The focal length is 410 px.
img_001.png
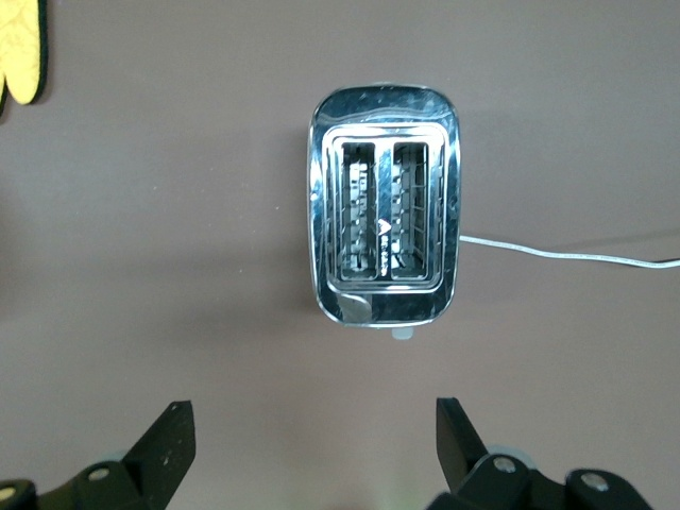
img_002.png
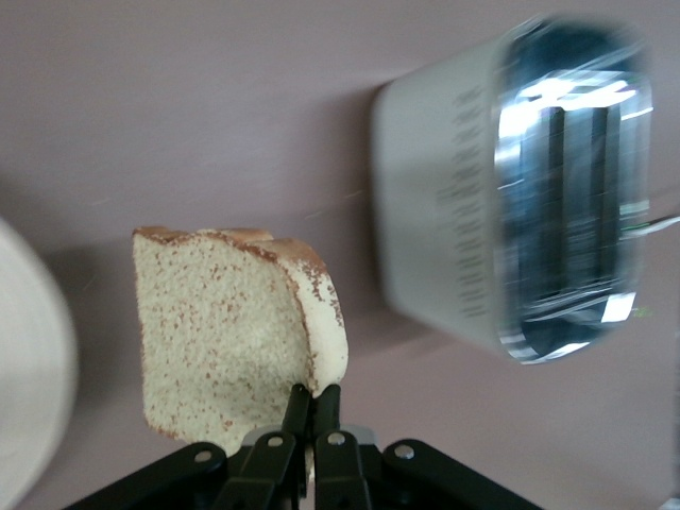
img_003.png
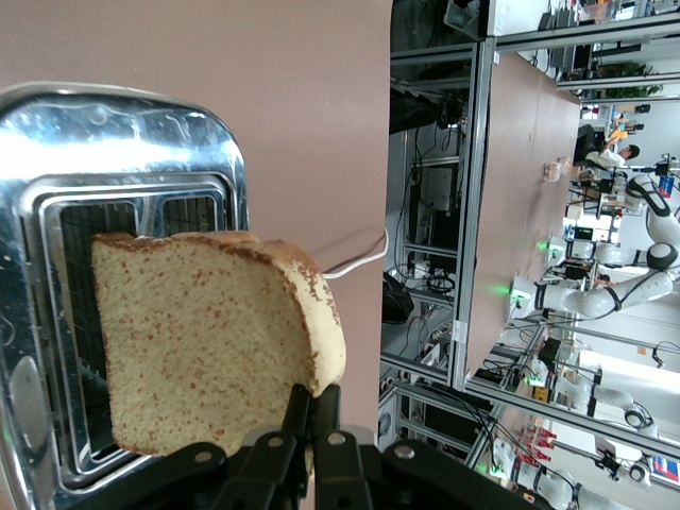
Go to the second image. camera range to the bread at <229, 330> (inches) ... 6.9
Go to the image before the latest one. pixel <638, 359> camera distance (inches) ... 28.3
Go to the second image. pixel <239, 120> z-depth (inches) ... 14.2
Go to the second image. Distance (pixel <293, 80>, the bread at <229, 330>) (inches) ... 11.0
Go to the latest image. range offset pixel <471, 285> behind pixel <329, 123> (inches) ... 29.3
